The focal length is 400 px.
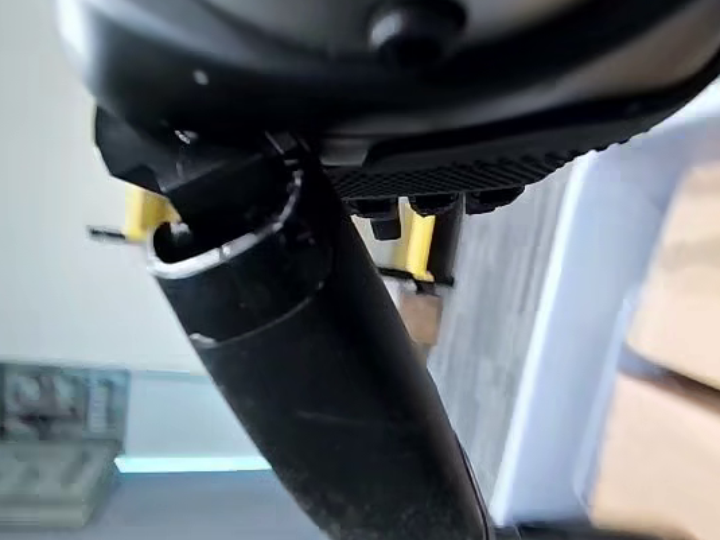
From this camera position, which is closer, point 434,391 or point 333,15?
point 333,15

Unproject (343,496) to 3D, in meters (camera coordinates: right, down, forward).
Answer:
(-0.003, 0.039, 0.068)

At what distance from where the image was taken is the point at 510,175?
0.265 feet

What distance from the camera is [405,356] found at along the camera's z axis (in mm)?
69

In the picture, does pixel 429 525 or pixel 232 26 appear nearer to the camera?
pixel 232 26

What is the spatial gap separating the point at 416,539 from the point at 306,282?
0.055m

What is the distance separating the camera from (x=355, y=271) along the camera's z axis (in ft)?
0.207

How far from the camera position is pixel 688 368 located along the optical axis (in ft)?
1.132

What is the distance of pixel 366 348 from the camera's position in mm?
63

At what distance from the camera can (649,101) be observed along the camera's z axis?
57mm

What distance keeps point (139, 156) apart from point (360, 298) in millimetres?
35

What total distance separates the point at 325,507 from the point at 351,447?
0.014m

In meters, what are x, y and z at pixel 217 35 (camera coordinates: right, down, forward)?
(-0.015, -0.025, 0.046)

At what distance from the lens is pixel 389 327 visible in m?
0.067

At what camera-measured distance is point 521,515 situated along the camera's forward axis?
16.95 inches

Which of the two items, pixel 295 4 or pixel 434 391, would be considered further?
pixel 434 391

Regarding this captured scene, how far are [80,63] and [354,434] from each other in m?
0.061

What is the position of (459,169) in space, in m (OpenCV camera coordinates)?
(0.018, -0.018, 0.073)

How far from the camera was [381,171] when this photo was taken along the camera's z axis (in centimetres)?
6.9

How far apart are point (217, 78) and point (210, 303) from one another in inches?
1.09
